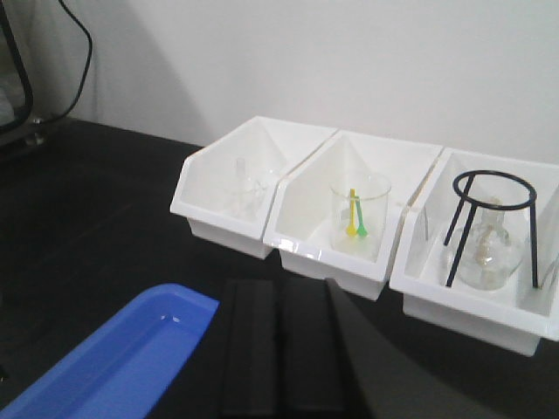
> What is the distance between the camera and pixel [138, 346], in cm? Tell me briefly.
Pixel [138, 346] has a depth from the camera of 48 centimeters.
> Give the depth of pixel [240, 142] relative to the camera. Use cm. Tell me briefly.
The camera is separated from pixel [240, 142] by 70 centimeters.
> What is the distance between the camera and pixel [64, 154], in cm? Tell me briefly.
The range from the camera to pixel [64, 154] is 93 centimeters.
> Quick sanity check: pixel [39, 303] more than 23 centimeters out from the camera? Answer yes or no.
Yes.
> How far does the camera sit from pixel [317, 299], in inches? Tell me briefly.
From where the picture was taken, pixel [317, 299] is about 4 inches away.
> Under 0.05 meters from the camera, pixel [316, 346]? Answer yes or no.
No.
